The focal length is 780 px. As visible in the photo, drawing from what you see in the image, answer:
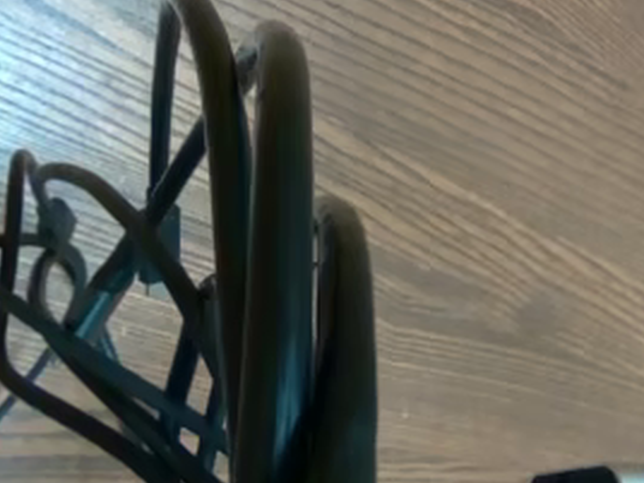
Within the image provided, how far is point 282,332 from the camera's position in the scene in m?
0.068

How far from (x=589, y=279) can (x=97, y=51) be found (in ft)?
1.274

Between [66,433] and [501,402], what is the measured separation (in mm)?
302

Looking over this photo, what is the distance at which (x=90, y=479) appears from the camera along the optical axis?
0.353m

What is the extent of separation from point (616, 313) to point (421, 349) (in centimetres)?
20.4

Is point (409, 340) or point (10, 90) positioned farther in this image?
point (409, 340)

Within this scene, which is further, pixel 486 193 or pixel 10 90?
pixel 486 193

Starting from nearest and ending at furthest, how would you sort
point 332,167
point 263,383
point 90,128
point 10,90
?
1. point 263,383
2. point 10,90
3. point 90,128
4. point 332,167

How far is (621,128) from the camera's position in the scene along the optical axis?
574 millimetres

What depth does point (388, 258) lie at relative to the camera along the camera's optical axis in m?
0.451

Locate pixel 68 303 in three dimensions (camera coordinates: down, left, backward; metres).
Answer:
(0.028, 0.112, -0.338)

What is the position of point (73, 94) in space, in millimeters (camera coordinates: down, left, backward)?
(-62, 106, -332)

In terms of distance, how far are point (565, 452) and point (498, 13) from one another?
1.049ft

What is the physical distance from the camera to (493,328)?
0.515 meters

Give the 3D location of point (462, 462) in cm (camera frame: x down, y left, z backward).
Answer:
(14.7, -9.2, -51.2)

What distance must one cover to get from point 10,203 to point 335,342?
11.06 inches

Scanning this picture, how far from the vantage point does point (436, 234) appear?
0.473 m

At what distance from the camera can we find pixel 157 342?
367mm

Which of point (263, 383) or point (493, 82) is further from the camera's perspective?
point (493, 82)

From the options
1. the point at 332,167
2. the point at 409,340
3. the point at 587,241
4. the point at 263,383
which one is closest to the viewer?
the point at 263,383

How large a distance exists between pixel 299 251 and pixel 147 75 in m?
0.298

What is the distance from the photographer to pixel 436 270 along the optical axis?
47.7 centimetres

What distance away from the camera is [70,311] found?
0.336 meters
